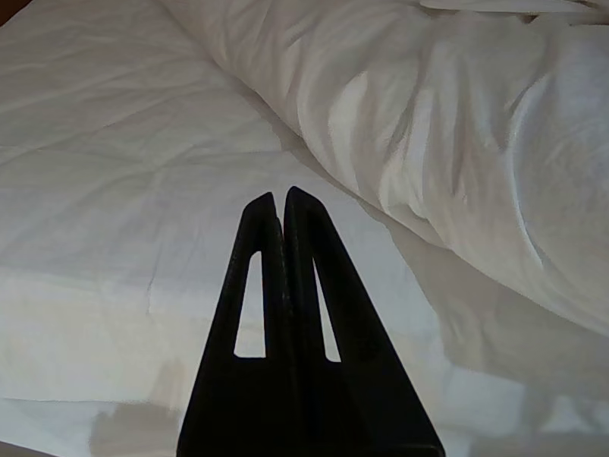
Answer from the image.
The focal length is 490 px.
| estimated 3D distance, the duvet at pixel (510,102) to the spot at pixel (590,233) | 11.6 centimetres |
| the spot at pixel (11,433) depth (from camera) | 53.7 centimetres |
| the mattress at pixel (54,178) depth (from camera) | 48.4 centimetres |
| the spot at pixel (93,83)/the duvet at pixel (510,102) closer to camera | the duvet at pixel (510,102) |
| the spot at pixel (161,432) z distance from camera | 54.2 centimetres |
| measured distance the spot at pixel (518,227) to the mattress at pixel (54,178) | 43.3 centimetres |
